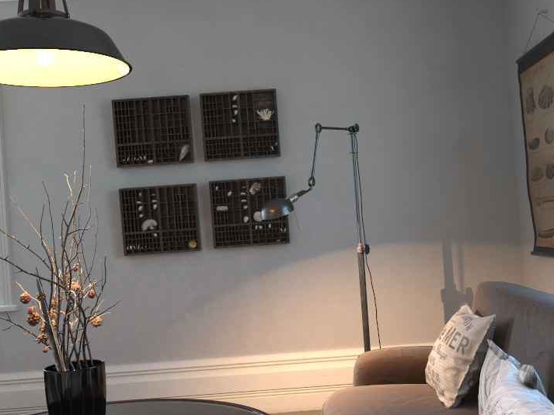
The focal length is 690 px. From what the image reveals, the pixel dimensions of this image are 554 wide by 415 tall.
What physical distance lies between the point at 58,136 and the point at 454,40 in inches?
99.8

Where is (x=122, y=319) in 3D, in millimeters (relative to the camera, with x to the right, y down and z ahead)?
(-956, 691, 4302)

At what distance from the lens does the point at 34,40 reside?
6.30 feet

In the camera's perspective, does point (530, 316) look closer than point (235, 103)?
Yes

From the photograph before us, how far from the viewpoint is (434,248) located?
13.9ft

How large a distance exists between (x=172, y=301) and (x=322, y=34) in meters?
1.90

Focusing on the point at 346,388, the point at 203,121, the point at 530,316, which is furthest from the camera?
the point at 203,121

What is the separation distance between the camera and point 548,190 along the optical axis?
3.58 metres

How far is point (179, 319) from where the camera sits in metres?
4.29

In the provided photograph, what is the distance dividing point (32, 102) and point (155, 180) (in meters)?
0.91

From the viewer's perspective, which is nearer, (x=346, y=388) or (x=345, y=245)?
(x=346, y=388)

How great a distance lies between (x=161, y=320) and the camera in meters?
4.29

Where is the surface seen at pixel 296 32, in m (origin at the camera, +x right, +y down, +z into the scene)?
(0.12, -1.09, 4.31)

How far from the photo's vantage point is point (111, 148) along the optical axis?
4.33 metres

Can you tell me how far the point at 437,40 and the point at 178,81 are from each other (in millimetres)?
1631

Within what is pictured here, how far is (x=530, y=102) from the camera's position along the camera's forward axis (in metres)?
3.77

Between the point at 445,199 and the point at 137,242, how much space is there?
1.93 metres

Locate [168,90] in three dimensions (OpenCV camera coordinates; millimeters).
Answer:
(-673, -725, 4329)

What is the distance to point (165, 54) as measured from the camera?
4.34 meters

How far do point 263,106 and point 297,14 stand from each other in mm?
615

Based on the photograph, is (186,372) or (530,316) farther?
(186,372)

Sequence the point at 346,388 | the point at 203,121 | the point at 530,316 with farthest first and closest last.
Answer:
1. the point at 203,121
2. the point at 346,388
3. the point at 530,316

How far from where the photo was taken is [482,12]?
427 cm
